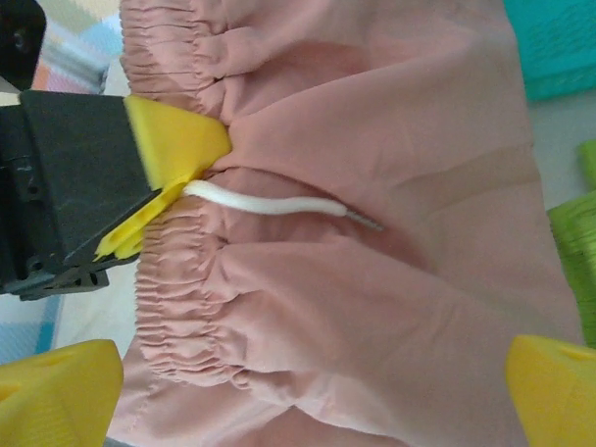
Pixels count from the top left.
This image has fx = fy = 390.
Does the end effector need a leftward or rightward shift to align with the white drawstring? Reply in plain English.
Left for the white drawstring.
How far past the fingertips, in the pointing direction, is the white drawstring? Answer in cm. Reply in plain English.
4.9cm in the pointing direction.
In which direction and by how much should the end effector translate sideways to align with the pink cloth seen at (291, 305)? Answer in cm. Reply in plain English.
About 0.6cm left.
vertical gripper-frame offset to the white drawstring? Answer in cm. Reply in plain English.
That's 1.7cm up, gripper frame.
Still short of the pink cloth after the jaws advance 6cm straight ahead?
no
